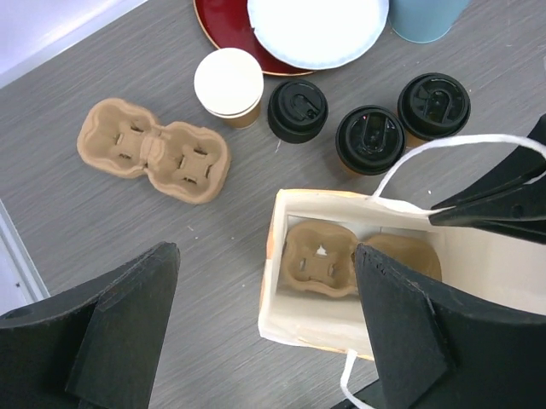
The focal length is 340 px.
Operator: hey which is further back, pixel (379, 123) or pixel (181, 216)
Use a full sentence.
Robot: Given pixel (379, 123) and pixel (181, 216), the farther one from the lens is pixel (181, 216).
Operator: Depth-wise, the unlidded cup near (229, 83) or pixel (35, 48): which comes first? Use a full sentence.
Robot: From the camera's viewpoint, the closer of the unlidded cup near (229, 83) and pixel (35, 48) is the unlidded cup near (229, 83).
Operator: If you measured straight from the unlidded cup near (229, 83) to the spare carrier near (153, 152) with a ruler, what would you get? Use a full sentence.
Robot: The real-world distance between the unlidded cup near (229, 83) and the spare carrier near (153, 152) is approximately 0.140 m.
Operator: Tell me which of pixel (188, 23) and the spare carrier near (153, 152) is more distant from the lens. Use a full sentence.
Robot: As for pixel (188, 23) and the spare carrier near (153, 152), the farther away is pixel (188, 23).
